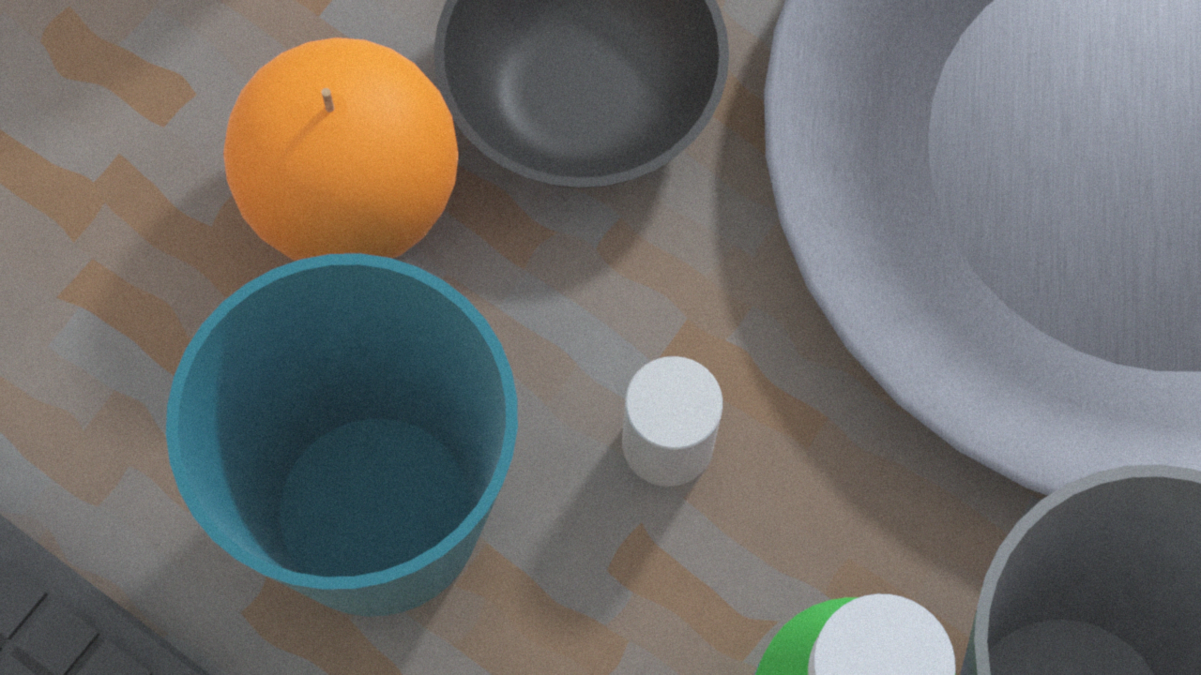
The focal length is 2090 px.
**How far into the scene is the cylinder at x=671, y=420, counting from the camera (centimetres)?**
57.5 centimetres

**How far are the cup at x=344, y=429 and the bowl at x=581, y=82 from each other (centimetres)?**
13.2 centimetres

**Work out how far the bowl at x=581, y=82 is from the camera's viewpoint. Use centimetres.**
64.8 centimetres

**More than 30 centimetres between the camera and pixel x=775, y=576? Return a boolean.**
true

